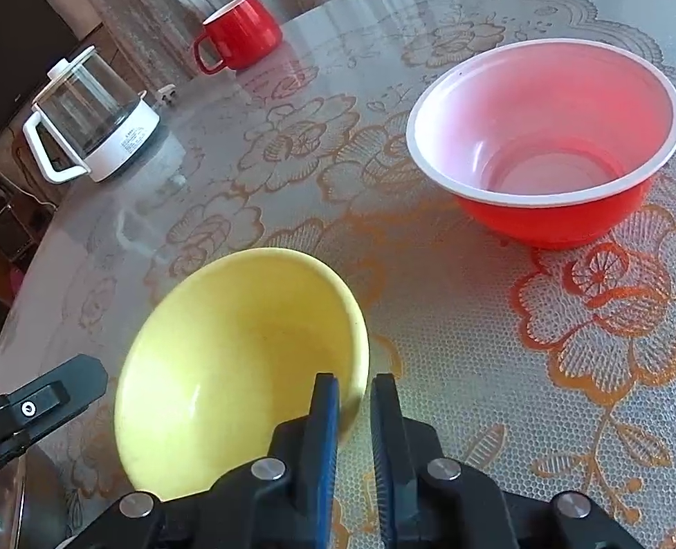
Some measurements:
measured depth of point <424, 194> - 22.2 cm
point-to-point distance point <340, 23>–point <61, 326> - 46.6 cm
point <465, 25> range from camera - 32.5 cm
